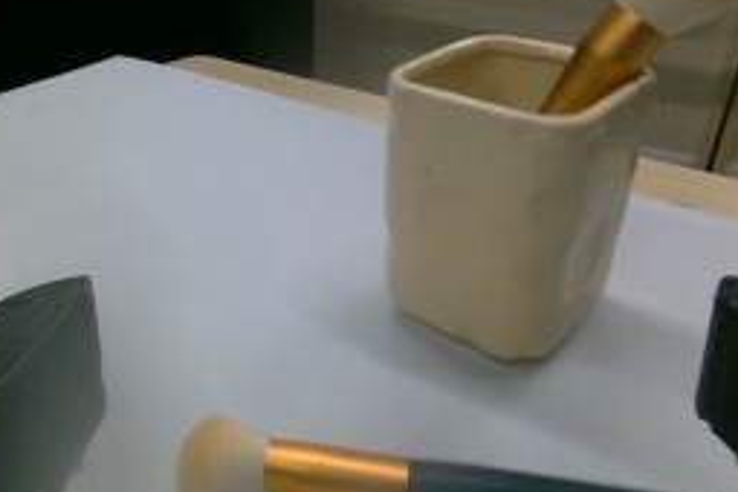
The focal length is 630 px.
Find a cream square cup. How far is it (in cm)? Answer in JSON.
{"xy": [507, 177], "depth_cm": 21.2}
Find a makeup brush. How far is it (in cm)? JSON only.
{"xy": [244, 467], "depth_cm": 19.9}
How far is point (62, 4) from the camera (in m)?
1.087
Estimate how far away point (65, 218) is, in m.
0.372
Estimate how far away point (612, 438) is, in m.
0.226
